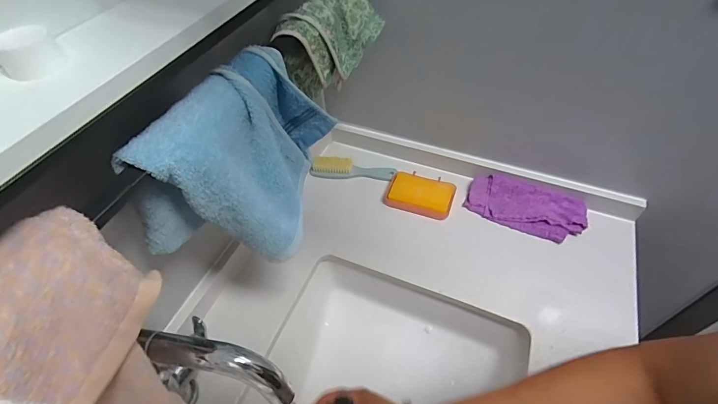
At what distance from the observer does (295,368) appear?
644 mm

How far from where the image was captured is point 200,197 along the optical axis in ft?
1.092

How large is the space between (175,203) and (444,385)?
498 millimetres

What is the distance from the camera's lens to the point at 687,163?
547 millimetres

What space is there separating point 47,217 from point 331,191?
0.476 metres

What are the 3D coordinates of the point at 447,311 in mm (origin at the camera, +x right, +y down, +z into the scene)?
(138, 171, 596)

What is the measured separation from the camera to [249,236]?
392 mm

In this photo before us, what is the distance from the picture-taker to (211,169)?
32.3 cm

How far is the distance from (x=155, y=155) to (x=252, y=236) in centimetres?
13.1

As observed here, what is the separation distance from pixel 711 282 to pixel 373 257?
1.885 ft

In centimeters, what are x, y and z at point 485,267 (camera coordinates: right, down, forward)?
(19.9, 10.3, 60.1)

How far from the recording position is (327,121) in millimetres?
419

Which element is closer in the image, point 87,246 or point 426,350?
point 87,246

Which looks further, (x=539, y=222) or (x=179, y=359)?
(x=539, y=222)

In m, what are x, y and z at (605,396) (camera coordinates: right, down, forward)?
(0.215, 0.170, 0.333)

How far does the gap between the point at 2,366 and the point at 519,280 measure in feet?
1.907

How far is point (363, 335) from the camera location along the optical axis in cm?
65.9

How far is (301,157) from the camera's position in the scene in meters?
0.449

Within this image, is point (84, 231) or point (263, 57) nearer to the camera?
point (84, 231)

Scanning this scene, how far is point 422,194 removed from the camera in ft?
2.158

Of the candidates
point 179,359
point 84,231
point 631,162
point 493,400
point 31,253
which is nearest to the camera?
point 31,253

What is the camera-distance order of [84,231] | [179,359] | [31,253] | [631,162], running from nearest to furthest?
[31,253]
[84,231]
[179,359]
[631,162]

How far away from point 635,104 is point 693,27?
127 mm
